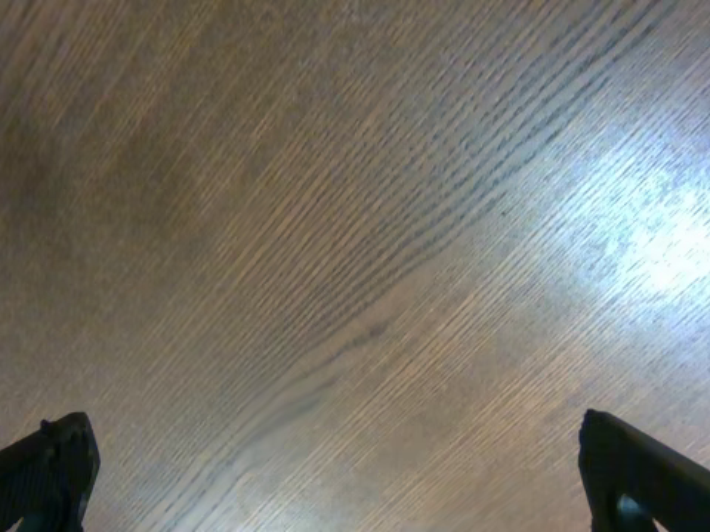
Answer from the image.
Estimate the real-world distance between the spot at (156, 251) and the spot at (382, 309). 4 inches.
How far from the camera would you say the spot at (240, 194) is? 8 inches.
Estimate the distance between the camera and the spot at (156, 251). 8 inches.
